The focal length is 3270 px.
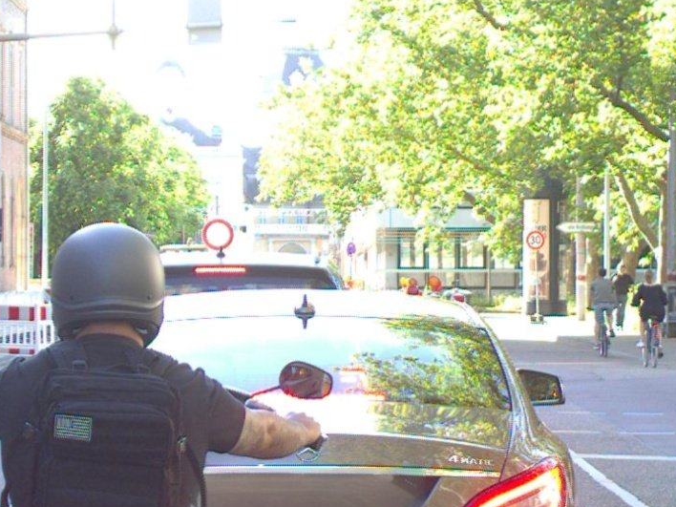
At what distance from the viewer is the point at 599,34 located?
72.5 metres

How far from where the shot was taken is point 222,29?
178ft

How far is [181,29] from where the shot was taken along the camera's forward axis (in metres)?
54.1

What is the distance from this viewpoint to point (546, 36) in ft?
245

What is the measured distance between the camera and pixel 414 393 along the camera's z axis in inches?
427

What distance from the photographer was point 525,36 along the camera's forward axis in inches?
3122

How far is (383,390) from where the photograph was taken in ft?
33.3
